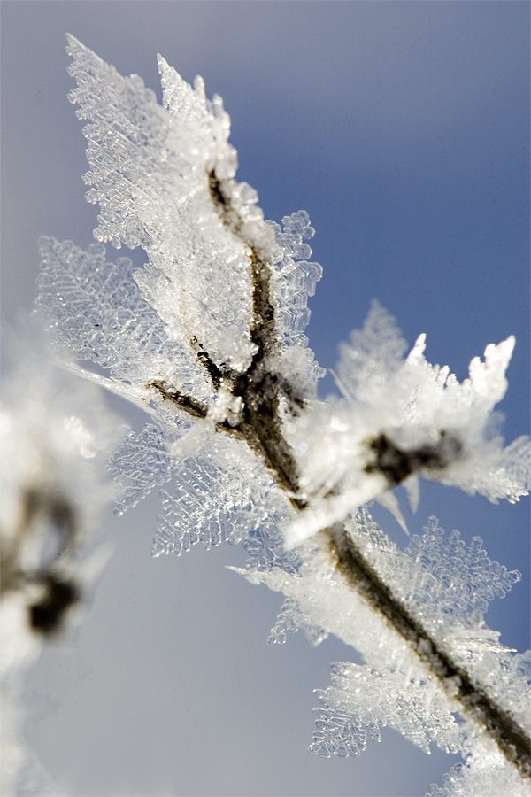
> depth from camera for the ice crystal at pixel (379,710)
Approximately 5.6 cm.
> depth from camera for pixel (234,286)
Approximately 4.8 cm.
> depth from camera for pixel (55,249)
Approximately 4.9 cm.
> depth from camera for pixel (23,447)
Approximately 4.8 cm.
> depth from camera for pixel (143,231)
Approximately 5.0 cm.
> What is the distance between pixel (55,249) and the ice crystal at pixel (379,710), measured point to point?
Close to 4.8 cm.
